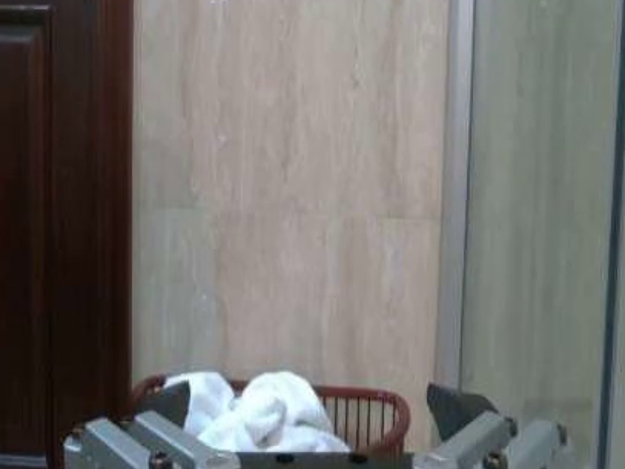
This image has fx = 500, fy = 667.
Prompt: Which is the more distant of the spot at column 599, row 17 and the spot at column 505, row 231?
Response: the spot at column 505, row 231

Prompt: Which is the more distant of the spot at column 588, row 188 and the spot at column 404, row 194?
Response: the spot at column 404, row 194

Prompt: Which is the more distant of the spot at column 426, row 319 and the spot at column 615, row 402?
Response: the spot at column 426, row 319

